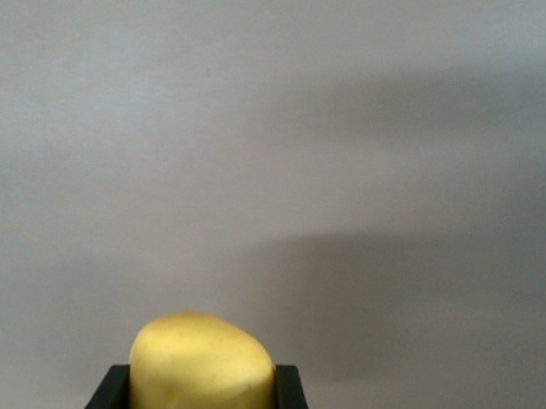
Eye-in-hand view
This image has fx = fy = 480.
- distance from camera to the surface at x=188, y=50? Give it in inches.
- Approx. 10.2 inches.
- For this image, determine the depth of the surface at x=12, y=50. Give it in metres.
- Approx. 0.263 metres.
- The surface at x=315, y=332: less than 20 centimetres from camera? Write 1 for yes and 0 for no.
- 0
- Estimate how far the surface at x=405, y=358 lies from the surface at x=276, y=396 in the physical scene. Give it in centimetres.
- Approx. 17.0 centimetres.
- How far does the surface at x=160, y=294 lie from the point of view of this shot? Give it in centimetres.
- Approx. 29.1 centimetres.
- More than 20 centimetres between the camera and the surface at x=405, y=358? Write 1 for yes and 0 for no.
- 1
